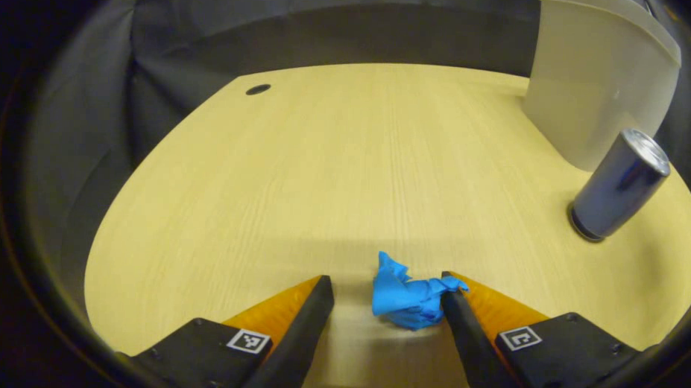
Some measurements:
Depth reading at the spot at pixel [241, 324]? 8.9 cm
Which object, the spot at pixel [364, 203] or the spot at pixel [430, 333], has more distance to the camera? the spot at pixel [364, 203]
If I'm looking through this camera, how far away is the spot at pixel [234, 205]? 22.3 cm
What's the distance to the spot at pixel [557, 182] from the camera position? 19.4 cm
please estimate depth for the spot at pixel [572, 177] 19.3 cm
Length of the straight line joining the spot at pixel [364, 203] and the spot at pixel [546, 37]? 38.1 cm
